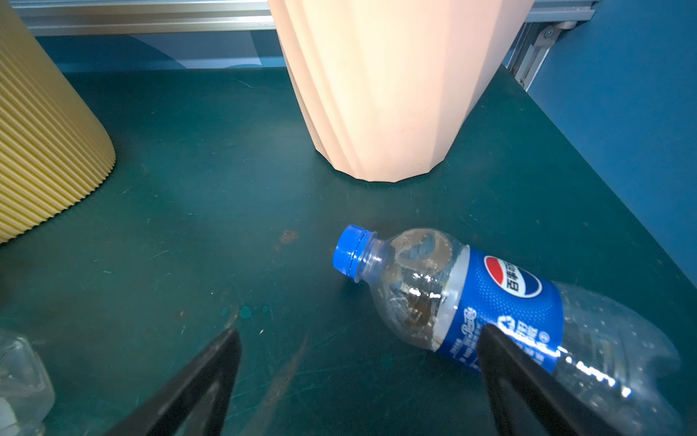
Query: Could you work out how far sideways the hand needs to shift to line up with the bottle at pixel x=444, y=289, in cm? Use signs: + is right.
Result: +4.7
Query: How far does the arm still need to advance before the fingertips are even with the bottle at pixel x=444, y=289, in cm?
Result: 2.5
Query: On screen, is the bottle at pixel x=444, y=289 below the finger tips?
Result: no
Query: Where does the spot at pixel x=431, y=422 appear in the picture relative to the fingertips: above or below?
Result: below
